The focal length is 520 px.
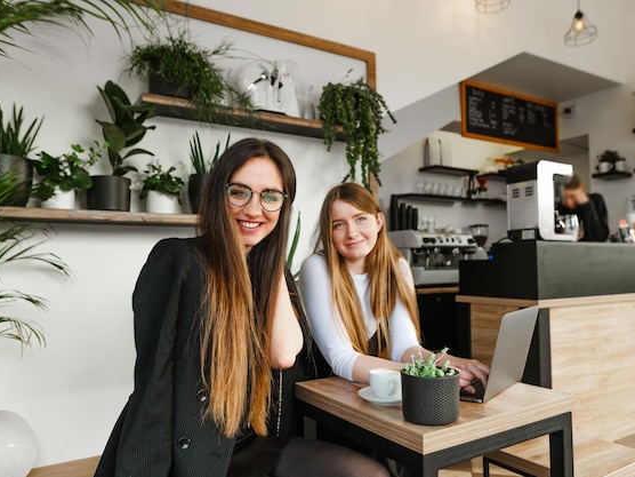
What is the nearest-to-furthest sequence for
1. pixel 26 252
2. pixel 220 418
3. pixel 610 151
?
1. pixel 220 418
2. pixel 26 252
3. pixel 610 151

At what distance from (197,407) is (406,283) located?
0.93 m

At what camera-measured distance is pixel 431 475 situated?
90 cm

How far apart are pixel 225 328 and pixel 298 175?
2.13m

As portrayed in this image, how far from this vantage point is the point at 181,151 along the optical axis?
2.75 metres

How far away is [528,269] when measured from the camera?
2.22 metres

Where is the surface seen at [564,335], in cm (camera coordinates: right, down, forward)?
(110, 43, 230)

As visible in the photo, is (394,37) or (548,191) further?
(394,37)

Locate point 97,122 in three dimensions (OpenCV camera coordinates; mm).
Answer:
(-1067, -560, 2500)

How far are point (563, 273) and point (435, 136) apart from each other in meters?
3.58

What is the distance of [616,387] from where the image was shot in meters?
2.54

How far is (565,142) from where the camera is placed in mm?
5960

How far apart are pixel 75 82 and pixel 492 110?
4040 millimetres

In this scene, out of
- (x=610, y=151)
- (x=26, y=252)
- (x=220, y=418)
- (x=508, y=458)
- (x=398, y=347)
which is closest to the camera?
(x=220, y=418)

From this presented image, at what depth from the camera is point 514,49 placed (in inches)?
172

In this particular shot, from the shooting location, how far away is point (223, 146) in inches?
114

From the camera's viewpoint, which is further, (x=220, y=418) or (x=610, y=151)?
(x=610, y=151)

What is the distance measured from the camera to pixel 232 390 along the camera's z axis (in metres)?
1.10

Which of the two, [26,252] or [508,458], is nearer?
[508,458]

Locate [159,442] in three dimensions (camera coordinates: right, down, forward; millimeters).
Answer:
(-312, 402, 1018)

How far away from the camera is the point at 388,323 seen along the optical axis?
172cm

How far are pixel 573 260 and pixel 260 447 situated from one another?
174 cm

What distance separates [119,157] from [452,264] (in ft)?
8.68
